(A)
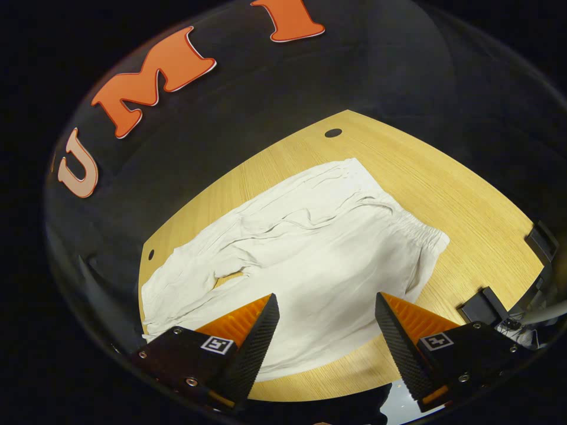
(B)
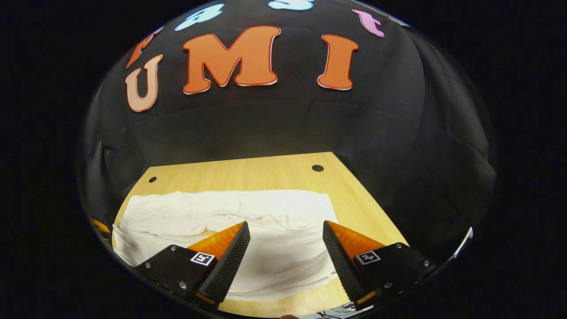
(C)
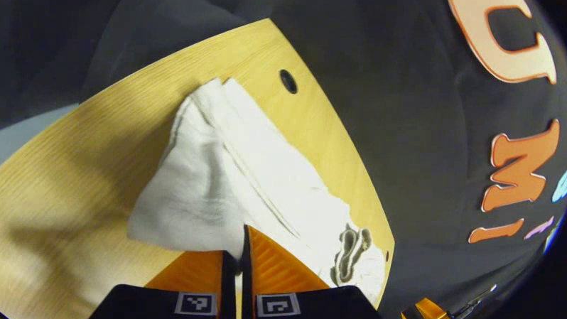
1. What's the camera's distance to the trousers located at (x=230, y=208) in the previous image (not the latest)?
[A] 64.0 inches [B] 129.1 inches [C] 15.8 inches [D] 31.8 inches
C
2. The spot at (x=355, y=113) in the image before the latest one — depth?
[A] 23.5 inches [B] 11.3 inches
A
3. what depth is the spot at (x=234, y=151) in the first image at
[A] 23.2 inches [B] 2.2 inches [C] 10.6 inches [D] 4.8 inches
A
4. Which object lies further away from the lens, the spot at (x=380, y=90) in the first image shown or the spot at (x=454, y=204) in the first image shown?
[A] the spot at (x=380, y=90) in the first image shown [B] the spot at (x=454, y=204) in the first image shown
A
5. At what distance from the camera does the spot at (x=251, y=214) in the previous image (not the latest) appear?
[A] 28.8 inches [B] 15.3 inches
B
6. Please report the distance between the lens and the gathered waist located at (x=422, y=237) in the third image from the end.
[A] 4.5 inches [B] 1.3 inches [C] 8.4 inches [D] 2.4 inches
C
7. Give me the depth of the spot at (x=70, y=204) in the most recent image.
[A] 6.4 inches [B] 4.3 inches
B
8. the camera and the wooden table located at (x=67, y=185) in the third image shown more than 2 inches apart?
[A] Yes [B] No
A
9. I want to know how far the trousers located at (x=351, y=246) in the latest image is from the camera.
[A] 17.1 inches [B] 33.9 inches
A
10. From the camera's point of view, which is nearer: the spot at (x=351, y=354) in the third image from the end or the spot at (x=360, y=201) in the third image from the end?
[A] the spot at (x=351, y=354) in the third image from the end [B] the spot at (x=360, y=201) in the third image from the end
A
